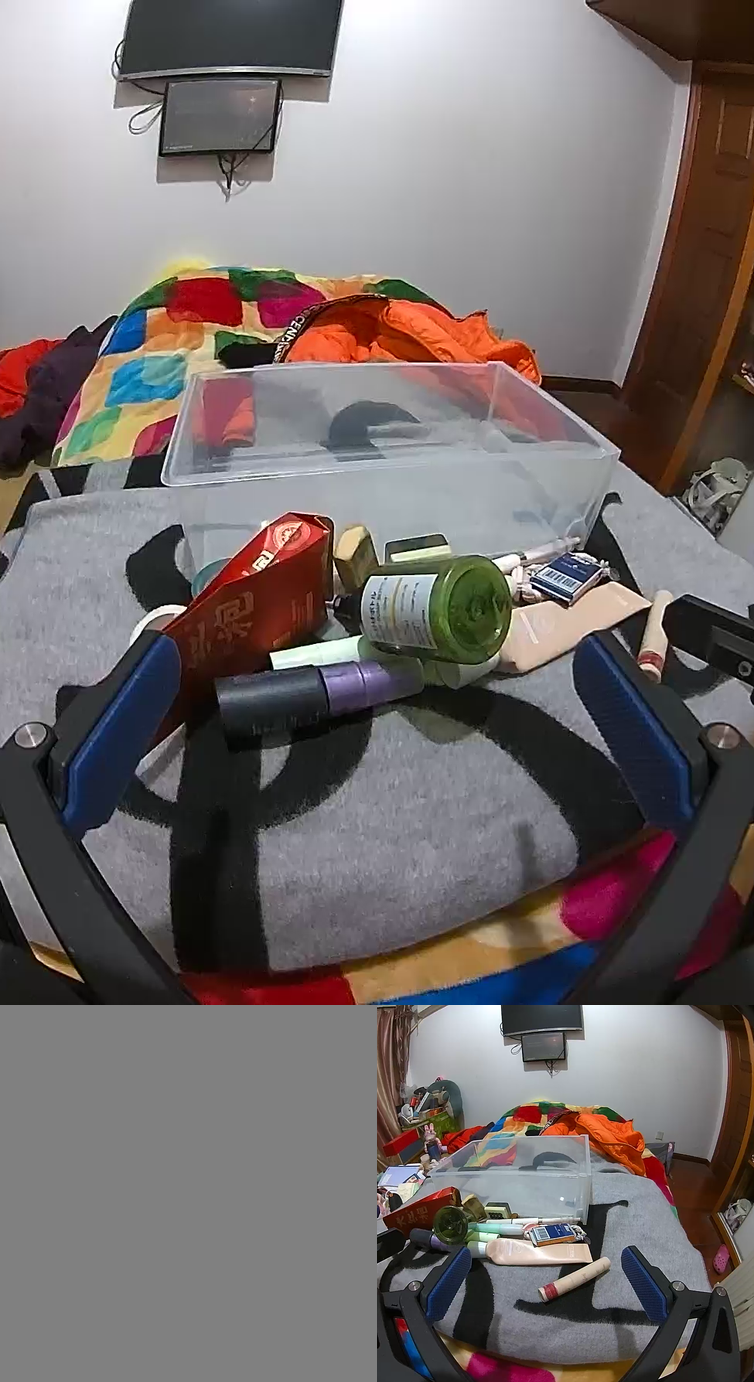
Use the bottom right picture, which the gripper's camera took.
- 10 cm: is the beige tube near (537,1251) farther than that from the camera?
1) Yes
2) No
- 1) Yes
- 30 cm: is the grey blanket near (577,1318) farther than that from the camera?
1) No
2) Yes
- 1) No
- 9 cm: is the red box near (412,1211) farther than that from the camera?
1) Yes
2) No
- 1) Yes
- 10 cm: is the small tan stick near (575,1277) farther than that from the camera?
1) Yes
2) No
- 1) Yes
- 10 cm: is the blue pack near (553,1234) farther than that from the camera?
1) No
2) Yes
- 2) Yes
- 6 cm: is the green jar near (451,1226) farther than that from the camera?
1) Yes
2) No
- 1) Yes
